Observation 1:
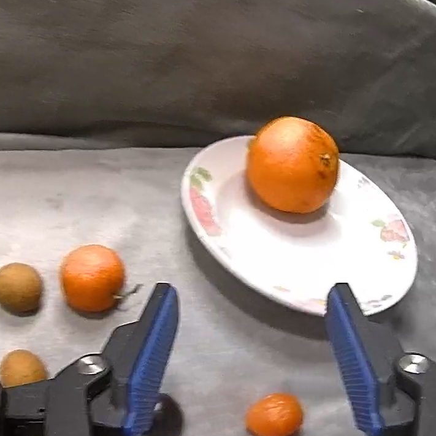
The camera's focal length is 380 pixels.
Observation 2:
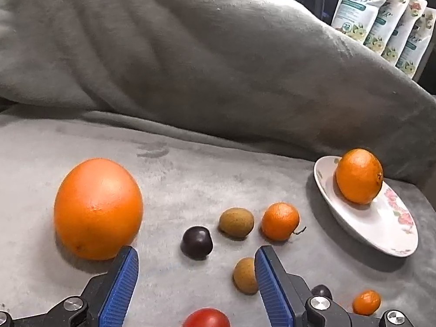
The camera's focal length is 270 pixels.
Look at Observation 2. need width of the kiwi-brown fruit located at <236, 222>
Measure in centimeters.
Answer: Approx. 3.1 cm.
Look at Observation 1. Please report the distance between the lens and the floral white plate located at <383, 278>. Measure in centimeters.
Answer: Approx. 25.3 cm.
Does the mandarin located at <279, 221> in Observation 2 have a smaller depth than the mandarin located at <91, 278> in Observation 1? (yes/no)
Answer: No.
